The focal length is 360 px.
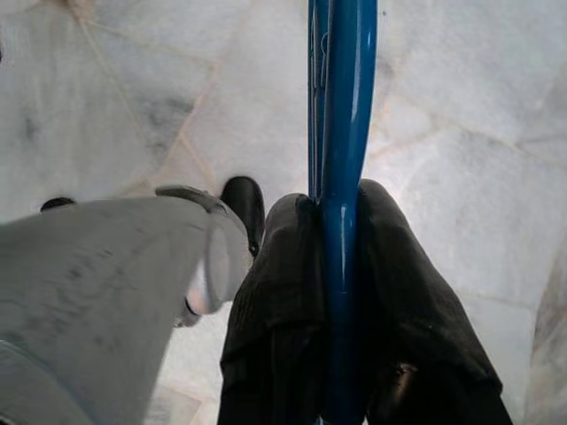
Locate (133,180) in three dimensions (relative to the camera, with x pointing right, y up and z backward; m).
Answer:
(-0.260, 0.044, -0.606)

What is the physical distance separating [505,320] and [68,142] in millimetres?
845

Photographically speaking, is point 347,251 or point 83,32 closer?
point 347,251

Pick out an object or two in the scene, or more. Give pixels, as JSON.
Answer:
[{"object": "blue hanger", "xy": [340, 133]}]

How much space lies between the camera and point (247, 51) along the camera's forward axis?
1.933 ft

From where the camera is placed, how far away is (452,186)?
63.8cm

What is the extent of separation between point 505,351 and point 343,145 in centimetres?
79.0

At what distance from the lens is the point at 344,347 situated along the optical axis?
0.066m

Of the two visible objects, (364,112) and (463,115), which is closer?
(364,112)

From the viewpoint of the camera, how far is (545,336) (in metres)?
0.688

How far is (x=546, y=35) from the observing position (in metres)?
0.618

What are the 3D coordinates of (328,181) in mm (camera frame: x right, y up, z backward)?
(8, 5, -70)

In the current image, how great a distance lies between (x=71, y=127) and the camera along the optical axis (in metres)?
0.594

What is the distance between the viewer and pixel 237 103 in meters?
0.599

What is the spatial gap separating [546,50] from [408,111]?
0.851ft

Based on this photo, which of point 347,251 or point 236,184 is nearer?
point 347,251

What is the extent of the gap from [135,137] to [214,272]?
41.3 centimetres

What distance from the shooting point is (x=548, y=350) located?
692 millimetres
